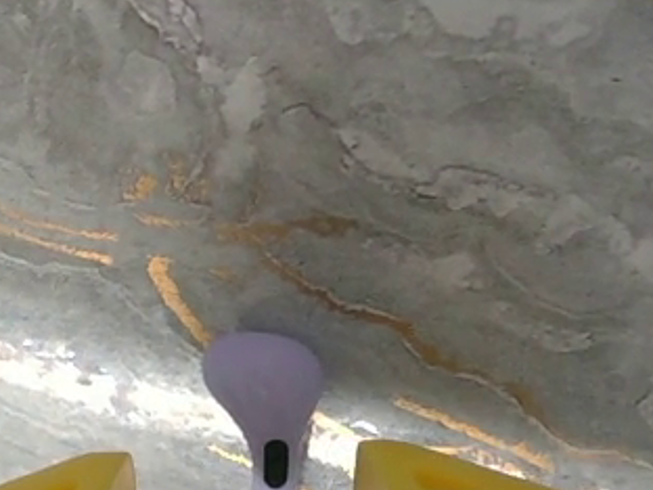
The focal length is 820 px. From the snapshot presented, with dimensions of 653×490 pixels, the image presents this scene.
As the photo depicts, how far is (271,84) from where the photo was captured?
0.351 feet

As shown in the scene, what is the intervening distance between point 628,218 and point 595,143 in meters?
0.01

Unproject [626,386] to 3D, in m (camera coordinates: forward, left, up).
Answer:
(0.113, -0.039, -0.018)

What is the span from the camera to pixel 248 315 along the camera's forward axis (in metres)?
0.12

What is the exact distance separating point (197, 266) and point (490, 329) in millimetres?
41

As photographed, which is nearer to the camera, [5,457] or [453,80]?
[453,80]

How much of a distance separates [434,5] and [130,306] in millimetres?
59

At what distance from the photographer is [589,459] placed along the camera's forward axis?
11.6 cm

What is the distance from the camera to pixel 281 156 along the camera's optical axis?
11.0cm

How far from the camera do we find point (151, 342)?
0.12m

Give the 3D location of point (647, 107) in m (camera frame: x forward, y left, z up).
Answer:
(0.103, -0.039, 0.017)

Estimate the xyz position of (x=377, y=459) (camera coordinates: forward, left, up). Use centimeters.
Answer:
(8.9, -0.5, -2.2)

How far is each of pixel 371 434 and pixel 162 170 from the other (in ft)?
0.15

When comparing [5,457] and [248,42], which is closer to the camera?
[248,42]

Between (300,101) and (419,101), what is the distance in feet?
0.05

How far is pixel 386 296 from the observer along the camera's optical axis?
11.3 cm

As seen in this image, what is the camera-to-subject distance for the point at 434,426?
117 mm

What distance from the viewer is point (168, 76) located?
0.355 ft

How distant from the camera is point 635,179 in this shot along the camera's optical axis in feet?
0.35
